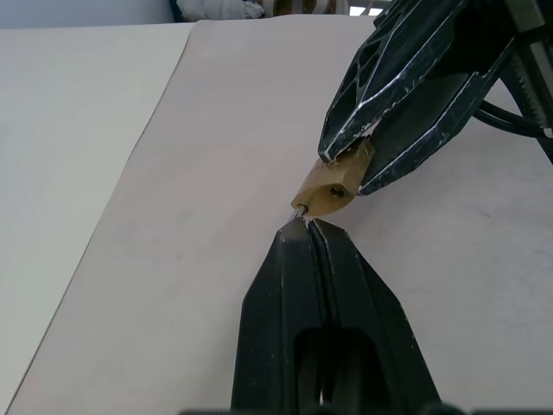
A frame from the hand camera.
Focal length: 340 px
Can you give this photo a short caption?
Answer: Two robot grippers handling a brass lock
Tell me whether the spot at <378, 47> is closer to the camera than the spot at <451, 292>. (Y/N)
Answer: Y
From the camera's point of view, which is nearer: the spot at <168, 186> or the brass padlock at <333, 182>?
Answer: brass padlock at <333, 182>
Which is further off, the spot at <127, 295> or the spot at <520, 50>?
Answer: spot at <127, 295>
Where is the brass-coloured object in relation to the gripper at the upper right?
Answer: Between its fingers
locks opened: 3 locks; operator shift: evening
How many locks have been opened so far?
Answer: So far, 3 locks have been opened.
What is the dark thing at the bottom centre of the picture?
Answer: It is a black robot gripper with its two pointed fingers close together.
